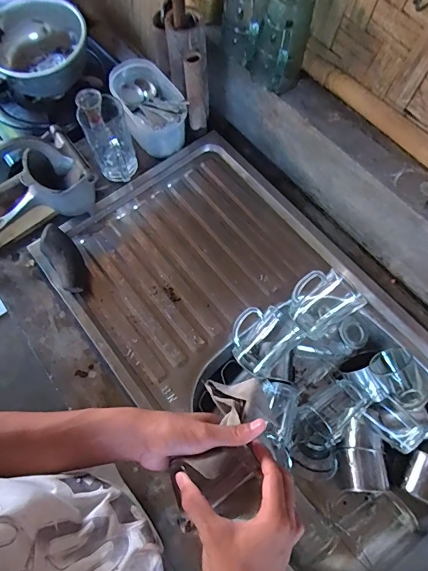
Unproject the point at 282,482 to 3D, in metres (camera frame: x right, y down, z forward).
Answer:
(0.065, 0.190, 0.367)

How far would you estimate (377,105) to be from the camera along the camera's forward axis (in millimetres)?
596

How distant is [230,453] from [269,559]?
0.321ft

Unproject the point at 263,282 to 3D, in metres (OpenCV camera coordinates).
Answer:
(0.078, -0.003, 0.635)

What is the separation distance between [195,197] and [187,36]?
0.787 ft

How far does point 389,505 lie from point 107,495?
46.4 centimetres

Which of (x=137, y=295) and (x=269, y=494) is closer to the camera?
(x=269, y=494)

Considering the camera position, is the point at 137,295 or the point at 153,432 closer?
the point at 153,432

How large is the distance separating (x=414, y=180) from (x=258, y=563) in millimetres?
513

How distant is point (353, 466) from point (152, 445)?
0.347 m

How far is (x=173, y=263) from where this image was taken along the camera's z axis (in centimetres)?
64.8

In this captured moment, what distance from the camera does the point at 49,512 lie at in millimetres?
317

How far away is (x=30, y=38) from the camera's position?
2.696 ft

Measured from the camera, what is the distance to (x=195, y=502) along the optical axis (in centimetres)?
34.9

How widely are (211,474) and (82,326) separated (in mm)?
329

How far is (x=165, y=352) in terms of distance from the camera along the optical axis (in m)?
0.587

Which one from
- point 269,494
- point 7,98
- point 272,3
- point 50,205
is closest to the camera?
point 269,494

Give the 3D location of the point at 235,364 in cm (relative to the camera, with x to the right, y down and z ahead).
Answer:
(3.4, 13.3, 64.8)

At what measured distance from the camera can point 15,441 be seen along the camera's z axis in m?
0.366

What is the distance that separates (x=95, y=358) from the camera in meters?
0.578

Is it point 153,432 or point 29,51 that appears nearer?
point 153,432

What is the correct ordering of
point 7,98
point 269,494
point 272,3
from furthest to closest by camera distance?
point 7,98, point 272,3, point 269,494

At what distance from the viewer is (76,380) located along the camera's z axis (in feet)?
1.870
